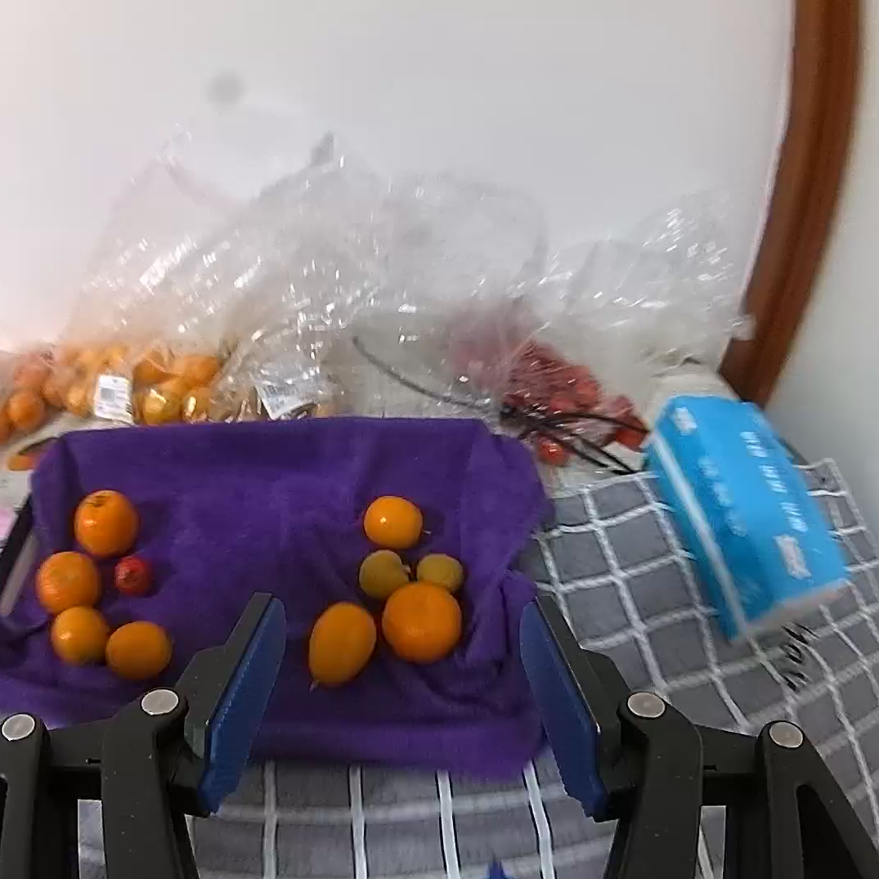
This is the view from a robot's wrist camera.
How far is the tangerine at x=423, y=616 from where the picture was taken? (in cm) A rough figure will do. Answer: approx. 24 centimeters
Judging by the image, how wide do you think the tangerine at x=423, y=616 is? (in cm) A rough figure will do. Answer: approx. 4 centimeters
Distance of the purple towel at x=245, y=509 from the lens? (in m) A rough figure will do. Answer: approx. 0.32 meters
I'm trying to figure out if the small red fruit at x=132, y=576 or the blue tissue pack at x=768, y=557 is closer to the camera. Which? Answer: the blue tissue pack
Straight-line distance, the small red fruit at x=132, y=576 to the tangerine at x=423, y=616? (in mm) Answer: approx. 172 millimeters
